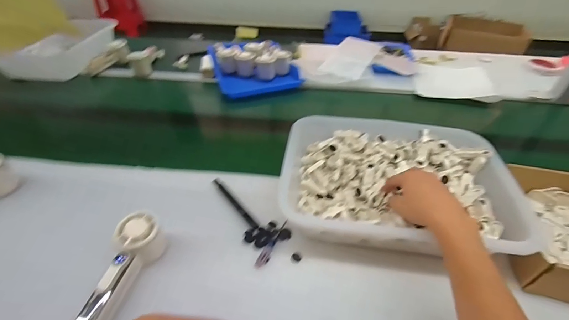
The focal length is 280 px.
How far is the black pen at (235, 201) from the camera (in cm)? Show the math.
Edge pixels: (214, 179), (257, 228)
Physical span across the view ≈ 11.5 cm
Span in the image = √((257 - 214)² + (228 - 179)²) = 65 px
Distance from the camera = focal length × physical span / span in the image = 280 × 11.5 / 65 = 49.5 cm
